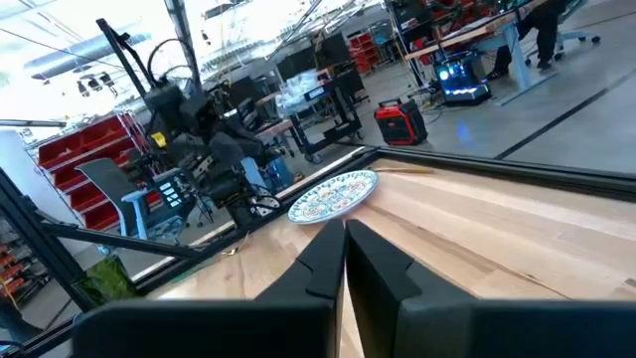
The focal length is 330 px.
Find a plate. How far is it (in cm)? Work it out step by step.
Pixel: (334, 197)
Endpoints: (289, 219), (376, 176)
Apparent span = √((376 − 289)² + (219 − 176)²) = 97 px
Actual span ≈ 19.8 cm
Depth = focal length × actual span / apparent span = 330 × 19.8 / 97 = 67.4 cm
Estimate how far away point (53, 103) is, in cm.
389.1
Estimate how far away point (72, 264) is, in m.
0.644
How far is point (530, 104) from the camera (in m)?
2.685
